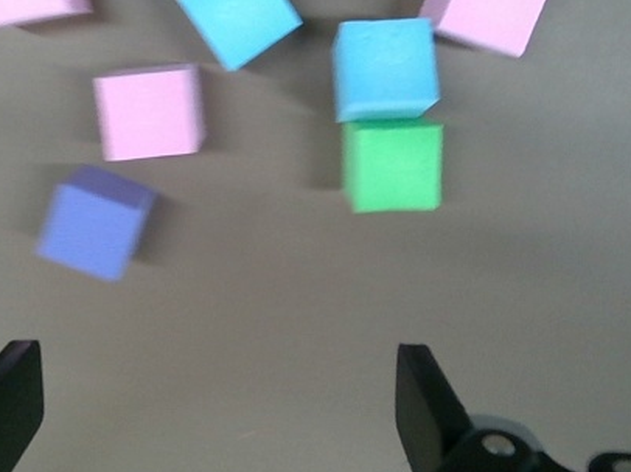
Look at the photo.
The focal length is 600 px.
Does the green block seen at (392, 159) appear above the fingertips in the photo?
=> Yes
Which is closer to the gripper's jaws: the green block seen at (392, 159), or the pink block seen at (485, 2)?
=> The green block
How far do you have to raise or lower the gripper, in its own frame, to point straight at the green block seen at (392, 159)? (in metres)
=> Up by 0.032 m
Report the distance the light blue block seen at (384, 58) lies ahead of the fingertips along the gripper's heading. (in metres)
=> Approximately 0.261 m
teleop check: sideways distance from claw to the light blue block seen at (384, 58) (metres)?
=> Right by 0.098 m
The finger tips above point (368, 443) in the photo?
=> Yes
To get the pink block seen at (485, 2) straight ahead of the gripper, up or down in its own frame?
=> Up
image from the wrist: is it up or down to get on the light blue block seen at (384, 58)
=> Up
